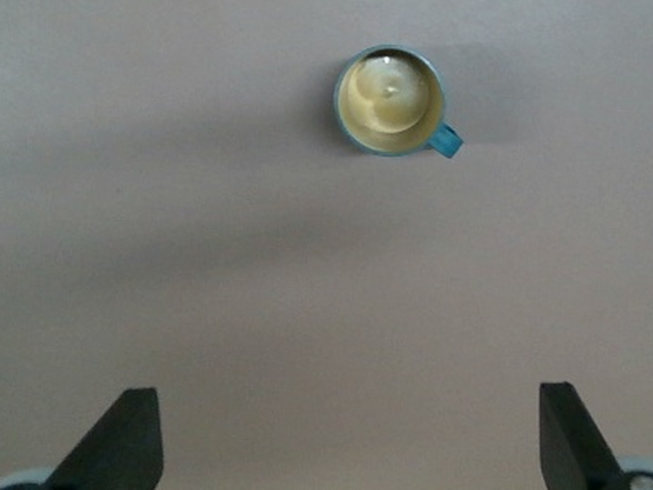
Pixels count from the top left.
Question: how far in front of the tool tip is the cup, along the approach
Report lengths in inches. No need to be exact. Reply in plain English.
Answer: Still 16 inches.

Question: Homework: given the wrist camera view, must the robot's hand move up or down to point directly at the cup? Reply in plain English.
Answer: Up, toward the cup.

